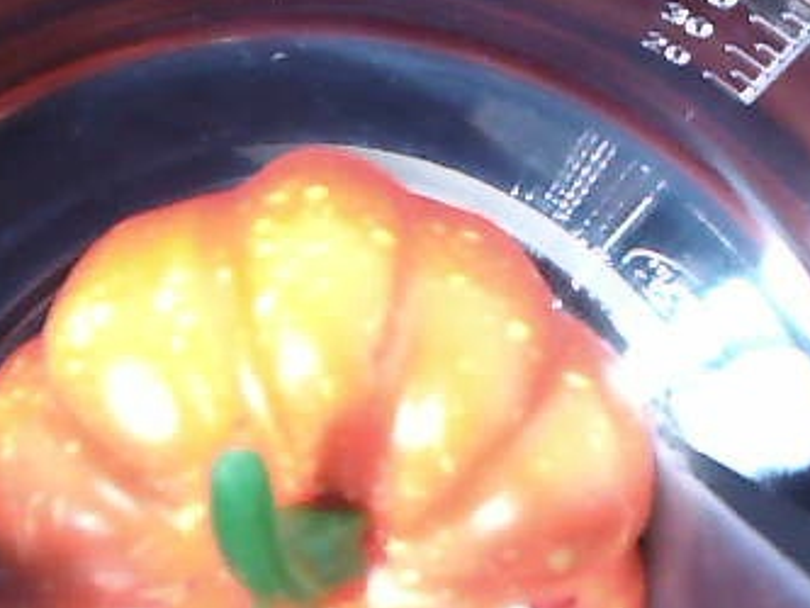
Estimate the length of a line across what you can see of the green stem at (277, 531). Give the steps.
Real size ≈ 1.5 cm
Opposite edges: (215, 531), (363, 531)
Size in the image = 363 − 215 = 148 px
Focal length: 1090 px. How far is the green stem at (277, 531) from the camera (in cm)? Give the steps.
Depth = focal length × real size / size in the image = 1090 × 1.5 / 148 = 11.0 cm
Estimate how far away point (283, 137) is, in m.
0.186
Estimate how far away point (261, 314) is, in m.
0.111
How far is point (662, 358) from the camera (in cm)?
18.0
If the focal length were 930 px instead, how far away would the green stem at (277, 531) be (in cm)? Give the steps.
Depth = focal length × real size / size in the image = 930 × 1.5 / 148 = 9.4 cm
